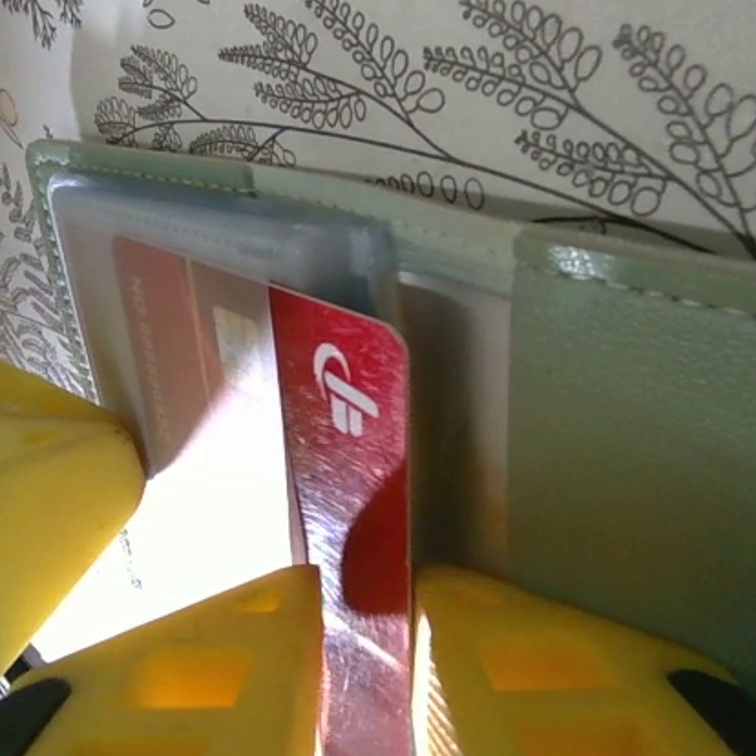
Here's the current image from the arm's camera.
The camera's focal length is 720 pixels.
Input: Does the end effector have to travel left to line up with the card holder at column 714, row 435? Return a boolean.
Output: False
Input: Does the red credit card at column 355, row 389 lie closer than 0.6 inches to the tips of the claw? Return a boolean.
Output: False
